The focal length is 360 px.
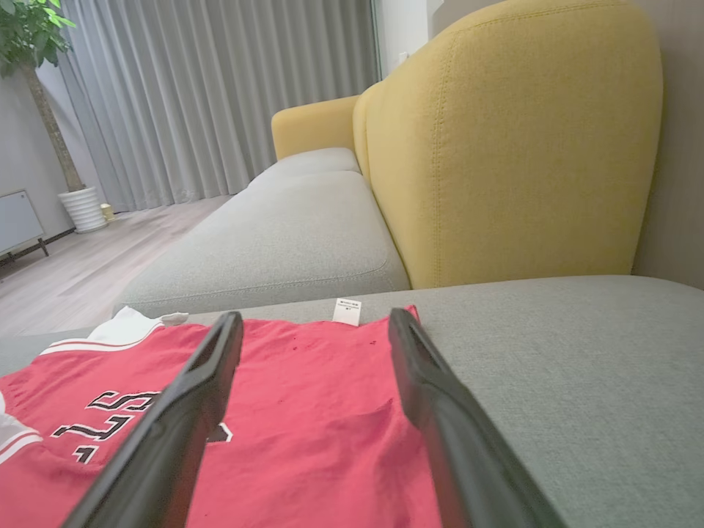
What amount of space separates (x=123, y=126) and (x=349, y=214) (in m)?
3.673

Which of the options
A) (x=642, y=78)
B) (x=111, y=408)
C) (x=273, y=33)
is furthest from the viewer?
(x=273, y=33)

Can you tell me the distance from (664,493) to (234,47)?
3.972 m

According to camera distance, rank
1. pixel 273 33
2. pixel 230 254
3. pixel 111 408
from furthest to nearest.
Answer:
pixel 273 33 → pixel 230 254 → pixel 111 408

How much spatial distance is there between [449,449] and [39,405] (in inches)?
14.79

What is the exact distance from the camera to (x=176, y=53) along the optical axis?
3300 mm

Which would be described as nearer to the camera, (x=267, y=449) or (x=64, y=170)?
(x=267, y=449)

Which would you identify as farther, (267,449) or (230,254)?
(230,254)

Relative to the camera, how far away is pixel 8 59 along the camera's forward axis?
98.72 inches

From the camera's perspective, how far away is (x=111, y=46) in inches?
127.46

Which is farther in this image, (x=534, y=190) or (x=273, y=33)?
(x=273, y=33)

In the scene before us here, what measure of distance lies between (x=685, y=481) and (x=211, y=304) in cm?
58.9

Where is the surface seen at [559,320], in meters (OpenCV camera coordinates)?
(0.189, 0.052, 0.347)

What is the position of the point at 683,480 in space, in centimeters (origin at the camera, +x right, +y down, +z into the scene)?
(17.5, 11.4, 19.2)

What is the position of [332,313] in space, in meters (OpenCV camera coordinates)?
(-0.022, 0.056, 0.402)

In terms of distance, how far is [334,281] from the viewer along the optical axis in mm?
607

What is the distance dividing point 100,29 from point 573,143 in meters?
4.244

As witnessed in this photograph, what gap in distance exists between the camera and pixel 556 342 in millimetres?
313

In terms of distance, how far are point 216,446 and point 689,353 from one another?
35.5cm

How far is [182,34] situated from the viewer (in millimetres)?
3256

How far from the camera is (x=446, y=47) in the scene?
1.615 ft

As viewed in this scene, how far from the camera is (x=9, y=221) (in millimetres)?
2126

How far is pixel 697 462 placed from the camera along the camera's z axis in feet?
0.659
